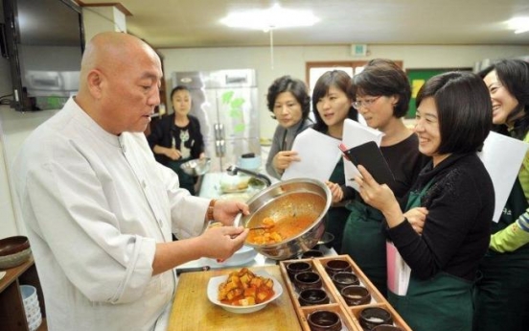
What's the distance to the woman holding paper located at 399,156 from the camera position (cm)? 176.1 centimeters
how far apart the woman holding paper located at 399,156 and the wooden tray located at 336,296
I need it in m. 0.670 meters
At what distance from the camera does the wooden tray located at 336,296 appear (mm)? 1381 millimeters
